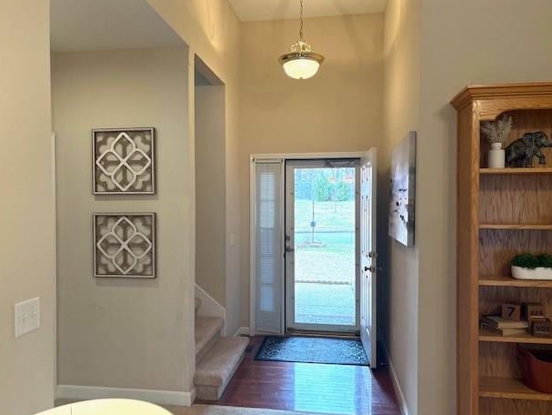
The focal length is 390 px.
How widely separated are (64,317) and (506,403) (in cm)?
310

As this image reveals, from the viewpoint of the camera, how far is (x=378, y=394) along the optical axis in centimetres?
314

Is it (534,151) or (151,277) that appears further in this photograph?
(151,277)

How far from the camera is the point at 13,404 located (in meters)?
1.31

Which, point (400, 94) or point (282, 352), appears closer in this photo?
point (400, 94)

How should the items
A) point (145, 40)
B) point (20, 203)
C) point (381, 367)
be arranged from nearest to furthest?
point (20, 203)
point (145, 40)
point (381, 367)

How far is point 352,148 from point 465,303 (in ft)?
8.37

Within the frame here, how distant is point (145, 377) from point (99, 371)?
0.37 metres

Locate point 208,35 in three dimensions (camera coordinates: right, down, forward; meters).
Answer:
(-0.58, -1.48, 3.37)

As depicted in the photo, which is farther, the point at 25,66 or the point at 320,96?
the point at 320,96

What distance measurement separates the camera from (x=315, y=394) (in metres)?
3.12

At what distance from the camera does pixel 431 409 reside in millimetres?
2360

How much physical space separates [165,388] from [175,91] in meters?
2.23

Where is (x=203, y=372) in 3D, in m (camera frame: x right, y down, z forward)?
(-0.57, 1.29, 3.03)

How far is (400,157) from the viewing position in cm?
292

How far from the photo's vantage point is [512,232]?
2264 millimetres

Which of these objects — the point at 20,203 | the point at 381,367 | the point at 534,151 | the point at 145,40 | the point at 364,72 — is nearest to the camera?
the point at 20,203

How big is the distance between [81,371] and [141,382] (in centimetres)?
49

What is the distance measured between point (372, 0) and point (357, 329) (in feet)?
11.7

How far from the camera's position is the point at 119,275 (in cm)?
294

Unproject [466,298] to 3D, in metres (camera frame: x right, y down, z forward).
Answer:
(1.04, 0.49, 2.13)

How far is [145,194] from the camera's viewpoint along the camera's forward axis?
2.92 m

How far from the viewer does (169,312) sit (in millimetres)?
2912
